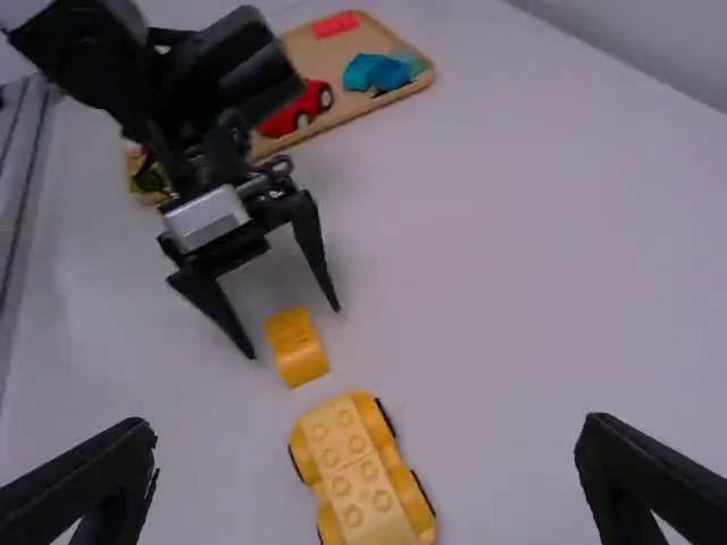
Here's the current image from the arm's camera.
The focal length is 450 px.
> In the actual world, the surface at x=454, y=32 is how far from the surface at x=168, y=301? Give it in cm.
49.9
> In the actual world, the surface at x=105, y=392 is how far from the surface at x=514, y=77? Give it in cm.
50.8
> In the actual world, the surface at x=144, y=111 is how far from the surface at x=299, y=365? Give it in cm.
19.4
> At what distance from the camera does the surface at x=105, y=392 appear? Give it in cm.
33.9
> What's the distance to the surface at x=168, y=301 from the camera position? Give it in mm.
385
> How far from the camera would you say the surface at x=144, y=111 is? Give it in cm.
28.5
